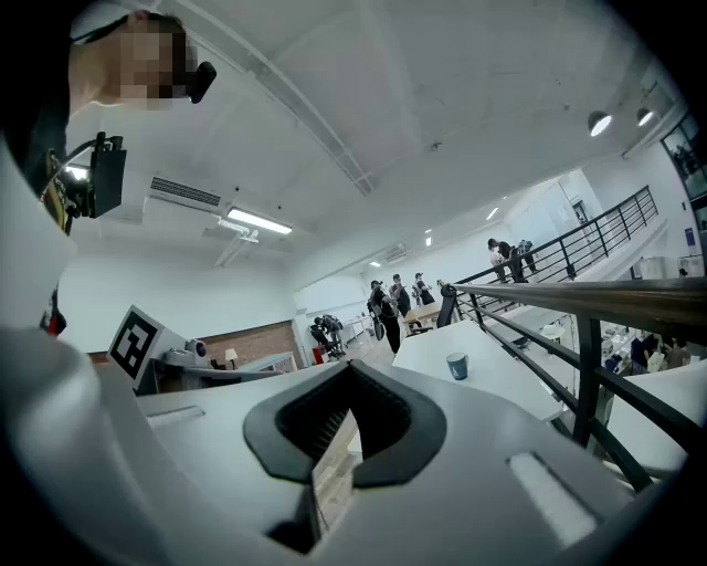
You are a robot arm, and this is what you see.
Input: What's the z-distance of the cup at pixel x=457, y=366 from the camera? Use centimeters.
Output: 50.5 cm
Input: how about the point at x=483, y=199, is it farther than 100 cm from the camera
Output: Yes
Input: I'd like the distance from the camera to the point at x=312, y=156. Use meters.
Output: 2.010 m
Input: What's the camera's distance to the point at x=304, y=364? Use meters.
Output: 3.860 m
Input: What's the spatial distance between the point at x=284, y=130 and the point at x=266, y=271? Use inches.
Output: 119.8 in
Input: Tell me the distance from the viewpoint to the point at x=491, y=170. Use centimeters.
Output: 223.0 cm
